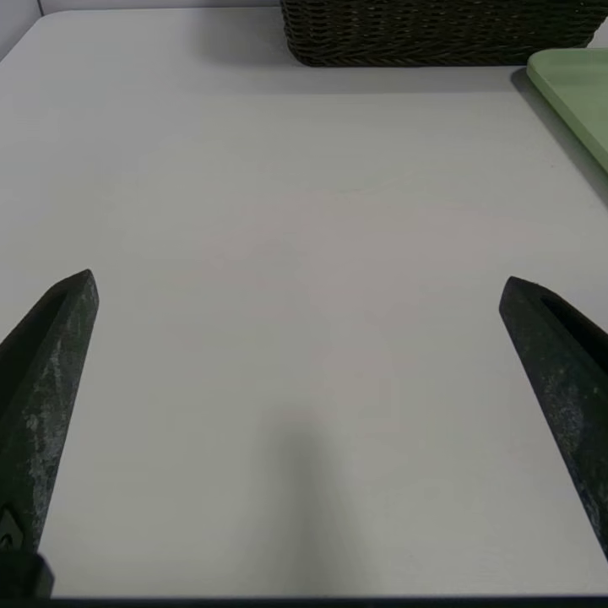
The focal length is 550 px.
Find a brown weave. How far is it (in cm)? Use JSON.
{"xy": [344, 32], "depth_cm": 40.9}
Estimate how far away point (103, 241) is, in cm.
28.1
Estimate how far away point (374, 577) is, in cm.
16.3
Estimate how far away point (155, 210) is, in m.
0.300
